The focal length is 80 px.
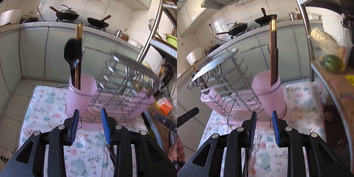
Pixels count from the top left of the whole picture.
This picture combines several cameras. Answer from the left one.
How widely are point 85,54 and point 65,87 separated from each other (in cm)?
49.8

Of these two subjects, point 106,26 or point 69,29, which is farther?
point 106,26

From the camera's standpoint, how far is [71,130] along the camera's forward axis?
7.2 cm

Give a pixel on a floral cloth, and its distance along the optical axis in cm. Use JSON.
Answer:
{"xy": [46, 109], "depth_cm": 26.7}

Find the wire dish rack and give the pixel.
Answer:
(124, 87)

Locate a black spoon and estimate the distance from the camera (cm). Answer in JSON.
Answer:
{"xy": [72, 54], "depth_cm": 14.2}

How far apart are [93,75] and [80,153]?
3.246ft

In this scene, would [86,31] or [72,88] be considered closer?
[72,88]

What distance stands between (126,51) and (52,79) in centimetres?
103.1

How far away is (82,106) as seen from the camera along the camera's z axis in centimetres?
18.9

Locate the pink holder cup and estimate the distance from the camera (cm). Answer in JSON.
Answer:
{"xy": [80, 95], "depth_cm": 15.9}

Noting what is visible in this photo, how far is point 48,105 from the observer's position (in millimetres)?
280

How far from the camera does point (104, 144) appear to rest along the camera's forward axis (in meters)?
0.23

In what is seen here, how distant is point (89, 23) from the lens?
86.4 centimetres

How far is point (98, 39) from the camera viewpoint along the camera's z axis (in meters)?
0.79

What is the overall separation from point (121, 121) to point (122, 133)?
0.800ft

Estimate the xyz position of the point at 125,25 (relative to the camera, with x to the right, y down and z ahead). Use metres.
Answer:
(0.655, -1.137, 1.095)

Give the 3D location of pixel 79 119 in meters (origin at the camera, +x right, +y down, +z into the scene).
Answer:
(-0.027, 0.094, 0.242)

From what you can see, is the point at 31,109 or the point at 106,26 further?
the point at 106,26

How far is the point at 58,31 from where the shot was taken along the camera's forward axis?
0.66 metres

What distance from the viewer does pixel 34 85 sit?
3.071 ft
